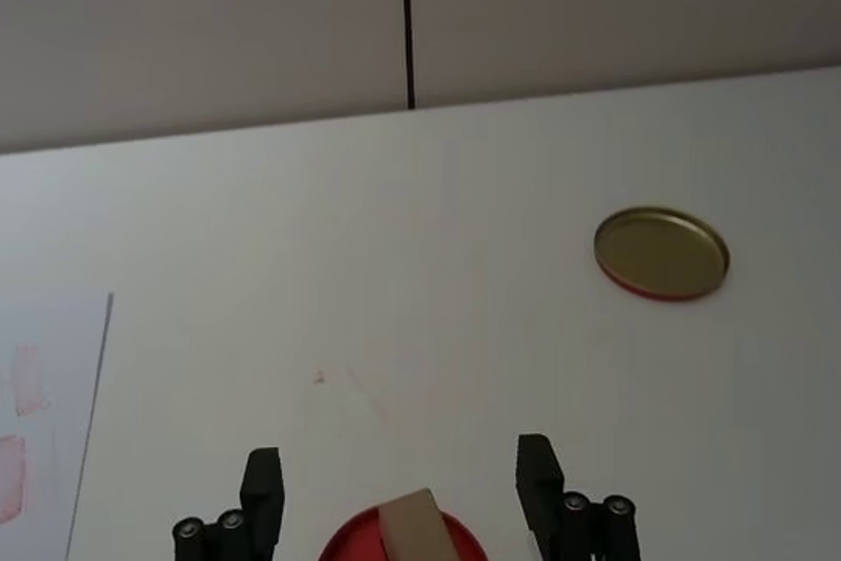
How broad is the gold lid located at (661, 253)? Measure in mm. The gold lid located at (661, 253): about 67 millimeters.
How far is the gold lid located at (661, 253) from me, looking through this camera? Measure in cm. It's roughly 30.9 centimeters from the lens.
